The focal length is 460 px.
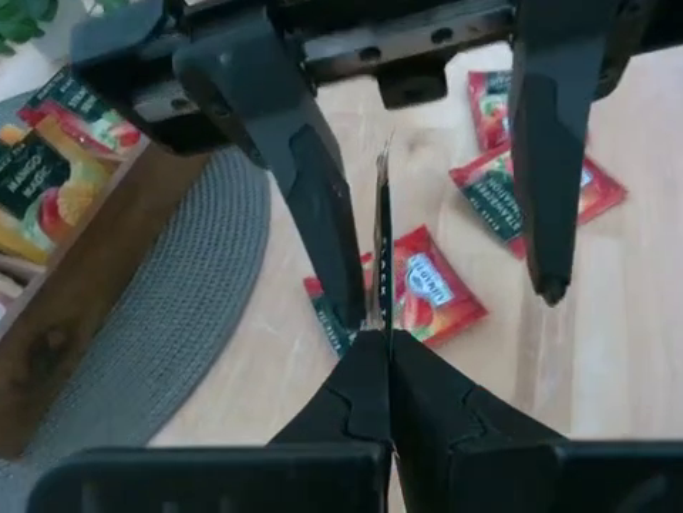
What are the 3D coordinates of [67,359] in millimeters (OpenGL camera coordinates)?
(-145, -55, -240)

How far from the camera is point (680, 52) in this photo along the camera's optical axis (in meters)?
0.31

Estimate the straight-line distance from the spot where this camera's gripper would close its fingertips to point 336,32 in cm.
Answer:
8.5

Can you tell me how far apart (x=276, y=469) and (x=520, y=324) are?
0.685ft

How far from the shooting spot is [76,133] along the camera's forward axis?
10.50 inches

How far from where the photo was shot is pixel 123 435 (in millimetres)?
221

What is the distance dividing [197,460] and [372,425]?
33mm

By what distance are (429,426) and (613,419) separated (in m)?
0.17

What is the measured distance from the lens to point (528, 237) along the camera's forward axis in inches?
4.05

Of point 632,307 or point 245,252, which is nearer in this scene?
point 632,307

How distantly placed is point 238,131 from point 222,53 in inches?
0.88

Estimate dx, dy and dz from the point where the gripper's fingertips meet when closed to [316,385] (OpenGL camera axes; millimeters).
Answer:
(-21, -42, -112)

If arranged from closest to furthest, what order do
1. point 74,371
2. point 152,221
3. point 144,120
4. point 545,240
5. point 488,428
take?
point 488,428
point 545,240
point 144,120
point 74,371
point 152,221

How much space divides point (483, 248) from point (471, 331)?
0.162ft

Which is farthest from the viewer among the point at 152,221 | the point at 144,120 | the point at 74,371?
the point at 152,221

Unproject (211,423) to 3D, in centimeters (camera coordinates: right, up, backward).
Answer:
(-6.2, -8.0, -21.8)

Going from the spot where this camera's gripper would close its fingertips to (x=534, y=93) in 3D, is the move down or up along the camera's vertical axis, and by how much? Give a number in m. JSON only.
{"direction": "up", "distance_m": 0.056}

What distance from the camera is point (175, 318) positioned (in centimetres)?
25.4

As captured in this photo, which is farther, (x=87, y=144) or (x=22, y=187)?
(x=87, y=144)

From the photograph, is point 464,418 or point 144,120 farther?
point 144,120

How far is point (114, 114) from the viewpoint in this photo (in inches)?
11.17

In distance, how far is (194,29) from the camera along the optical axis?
0.12m

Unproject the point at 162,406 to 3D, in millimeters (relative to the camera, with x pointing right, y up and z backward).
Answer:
(-88, -74, -225)

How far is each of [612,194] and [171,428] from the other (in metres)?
0.26

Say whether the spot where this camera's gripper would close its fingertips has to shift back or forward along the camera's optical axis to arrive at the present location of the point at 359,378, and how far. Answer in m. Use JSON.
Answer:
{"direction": "back", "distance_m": 0.031}

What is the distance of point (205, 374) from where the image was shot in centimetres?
23.3

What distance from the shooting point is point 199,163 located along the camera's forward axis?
31.3cm
